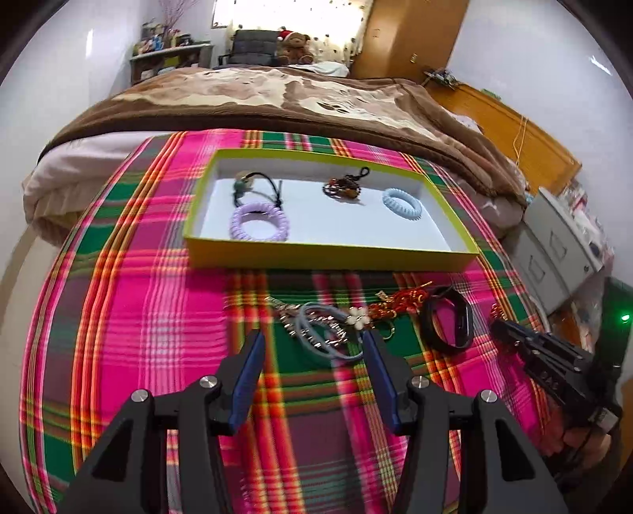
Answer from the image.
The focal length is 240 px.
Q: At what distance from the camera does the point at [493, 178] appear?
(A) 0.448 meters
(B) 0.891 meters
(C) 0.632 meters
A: C
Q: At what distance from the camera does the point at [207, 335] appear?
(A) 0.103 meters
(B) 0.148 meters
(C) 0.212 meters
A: B
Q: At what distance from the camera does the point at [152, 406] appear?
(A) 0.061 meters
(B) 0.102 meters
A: A
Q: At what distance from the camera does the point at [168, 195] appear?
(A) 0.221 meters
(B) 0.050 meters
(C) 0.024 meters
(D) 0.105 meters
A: A
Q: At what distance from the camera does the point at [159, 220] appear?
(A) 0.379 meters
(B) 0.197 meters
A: B
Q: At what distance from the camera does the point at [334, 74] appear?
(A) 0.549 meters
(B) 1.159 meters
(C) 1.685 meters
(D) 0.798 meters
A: C
